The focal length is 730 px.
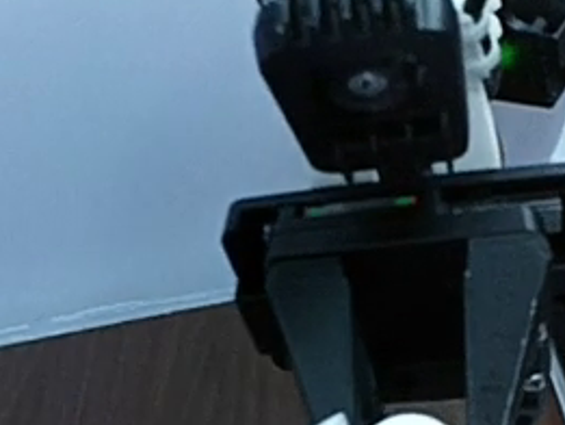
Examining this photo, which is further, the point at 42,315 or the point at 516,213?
the point at 42,315

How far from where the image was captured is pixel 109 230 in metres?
0.73

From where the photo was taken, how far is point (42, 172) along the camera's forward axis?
0.70m

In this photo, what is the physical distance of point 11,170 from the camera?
27.43 inches

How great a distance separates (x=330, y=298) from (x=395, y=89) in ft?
0.19

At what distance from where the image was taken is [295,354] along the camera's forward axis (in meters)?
0.17

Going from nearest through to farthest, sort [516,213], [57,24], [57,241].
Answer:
[516,213] < [57,24] < [57,241]

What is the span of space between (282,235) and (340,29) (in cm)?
7.9

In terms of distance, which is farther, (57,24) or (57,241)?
(57,241)

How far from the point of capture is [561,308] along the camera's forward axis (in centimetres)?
19.4

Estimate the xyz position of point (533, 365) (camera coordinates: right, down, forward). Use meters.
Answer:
(0.061, 0.036, 0.166)

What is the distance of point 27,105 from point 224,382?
0.32m

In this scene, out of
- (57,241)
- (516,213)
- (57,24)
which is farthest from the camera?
(57,241)

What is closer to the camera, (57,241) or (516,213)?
(516,213)

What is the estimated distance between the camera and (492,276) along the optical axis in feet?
0.54

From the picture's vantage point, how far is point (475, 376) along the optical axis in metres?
0.15

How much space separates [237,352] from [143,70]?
26.6cm

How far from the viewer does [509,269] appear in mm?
164

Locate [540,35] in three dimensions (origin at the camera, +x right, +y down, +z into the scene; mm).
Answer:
(96, -68, 260)

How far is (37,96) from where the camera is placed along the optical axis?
0.66m

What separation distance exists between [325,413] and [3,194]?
62.8cm

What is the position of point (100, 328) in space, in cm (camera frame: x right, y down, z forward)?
(-18.5, 11.5, 71.6)

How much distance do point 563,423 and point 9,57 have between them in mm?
565
